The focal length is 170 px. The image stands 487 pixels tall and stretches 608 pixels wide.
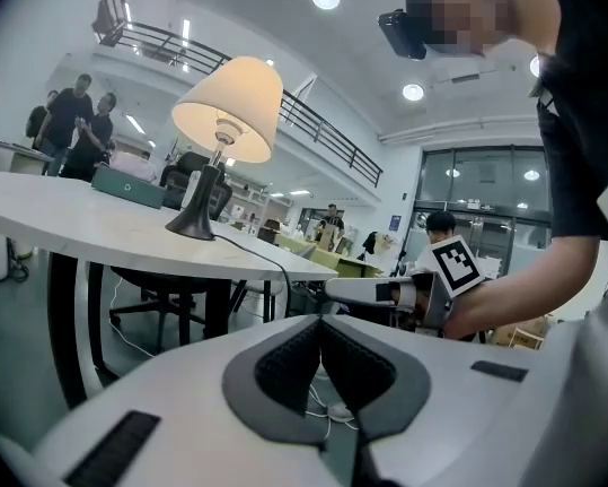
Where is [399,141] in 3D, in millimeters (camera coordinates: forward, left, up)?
(4125, -2816, 3015)

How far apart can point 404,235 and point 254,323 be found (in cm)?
406.3

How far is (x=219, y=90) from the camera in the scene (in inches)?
7.38

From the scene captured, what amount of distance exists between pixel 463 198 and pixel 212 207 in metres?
4.835

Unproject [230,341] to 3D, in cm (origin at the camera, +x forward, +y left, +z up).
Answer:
(7.5, 3.6, -4.8)

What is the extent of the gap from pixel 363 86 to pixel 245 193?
3897mm

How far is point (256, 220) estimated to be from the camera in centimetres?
320.3

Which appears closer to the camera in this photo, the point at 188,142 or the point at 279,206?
the point at 188,142

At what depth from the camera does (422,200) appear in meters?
3.825

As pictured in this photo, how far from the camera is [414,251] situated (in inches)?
150.53

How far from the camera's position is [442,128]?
2.989 meters

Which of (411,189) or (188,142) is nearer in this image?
(188,142)

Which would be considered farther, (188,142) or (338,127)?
(338,127)

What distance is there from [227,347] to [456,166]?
536.9cm

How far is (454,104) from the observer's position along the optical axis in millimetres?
2443

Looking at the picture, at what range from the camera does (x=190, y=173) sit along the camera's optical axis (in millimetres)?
1006

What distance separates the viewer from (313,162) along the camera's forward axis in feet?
11.177

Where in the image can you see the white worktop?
[59, 210]
